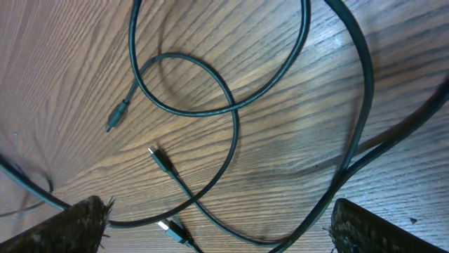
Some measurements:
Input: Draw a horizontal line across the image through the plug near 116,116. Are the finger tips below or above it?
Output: below
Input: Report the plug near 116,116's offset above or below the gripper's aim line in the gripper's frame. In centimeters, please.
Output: down 2.2 cm
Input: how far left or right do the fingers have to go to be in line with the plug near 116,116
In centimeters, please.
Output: left 11.6 cm
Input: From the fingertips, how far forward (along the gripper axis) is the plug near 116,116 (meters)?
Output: 0.154 m
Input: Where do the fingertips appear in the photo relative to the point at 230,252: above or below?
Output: above
